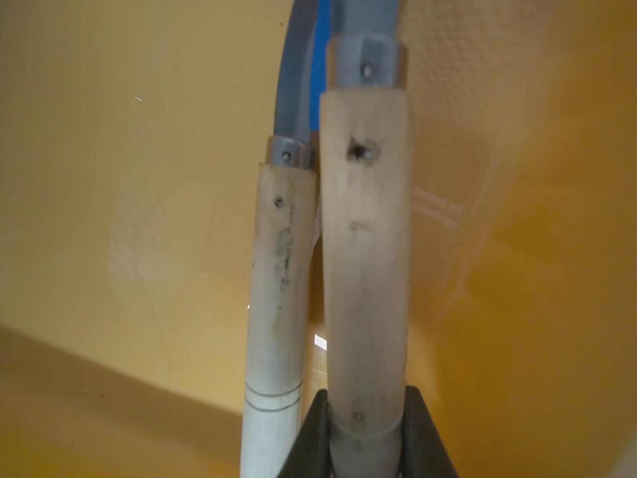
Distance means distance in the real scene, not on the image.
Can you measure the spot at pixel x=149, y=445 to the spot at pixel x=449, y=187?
approximately 7.0 inches
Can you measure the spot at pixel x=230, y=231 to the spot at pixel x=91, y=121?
approximately 2.5 inches
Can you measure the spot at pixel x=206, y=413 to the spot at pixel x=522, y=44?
approximately 7.7 inches
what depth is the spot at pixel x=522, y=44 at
approximately 3.5 inches
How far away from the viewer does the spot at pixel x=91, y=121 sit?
approximately 4.4 inches
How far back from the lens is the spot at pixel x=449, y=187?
approximately 4.2 inches
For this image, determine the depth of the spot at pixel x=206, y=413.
approximately 5.2 inches
